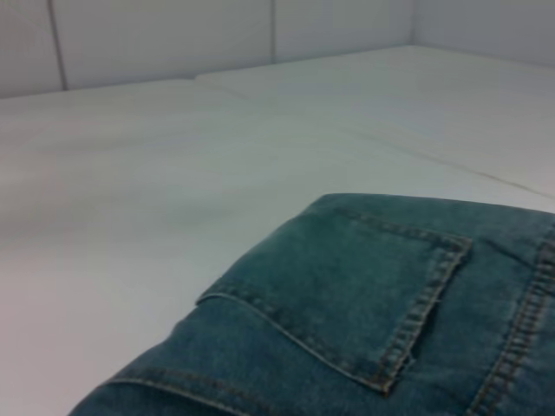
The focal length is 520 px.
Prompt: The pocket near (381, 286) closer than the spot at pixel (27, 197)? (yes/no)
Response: Yes.

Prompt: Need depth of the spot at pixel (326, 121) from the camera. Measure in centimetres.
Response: 65.9 cm.

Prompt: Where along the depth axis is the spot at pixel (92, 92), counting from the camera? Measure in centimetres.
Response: 78.0 cm.

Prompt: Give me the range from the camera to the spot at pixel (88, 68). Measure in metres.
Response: 0.808 m.

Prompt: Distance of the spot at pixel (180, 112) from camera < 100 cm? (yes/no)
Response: Yes.

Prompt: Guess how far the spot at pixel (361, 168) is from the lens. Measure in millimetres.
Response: 509 mm.

